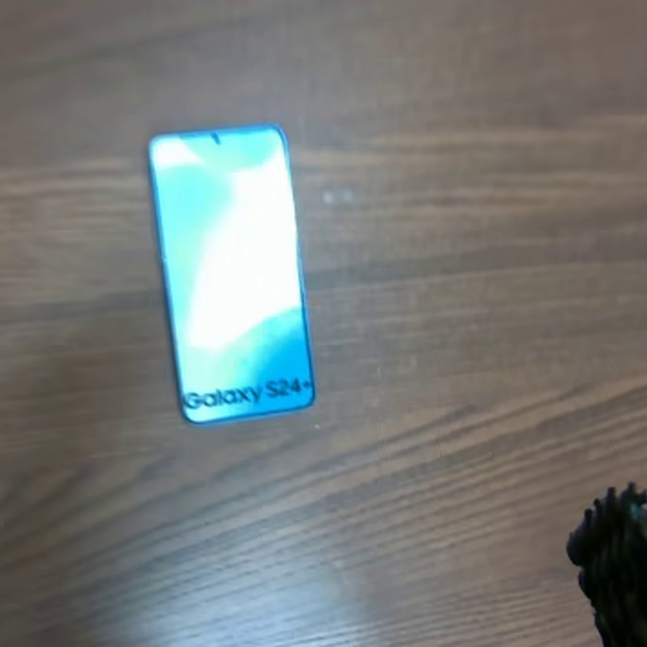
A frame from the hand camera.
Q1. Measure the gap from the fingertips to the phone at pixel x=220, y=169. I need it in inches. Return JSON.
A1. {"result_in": 10.0}

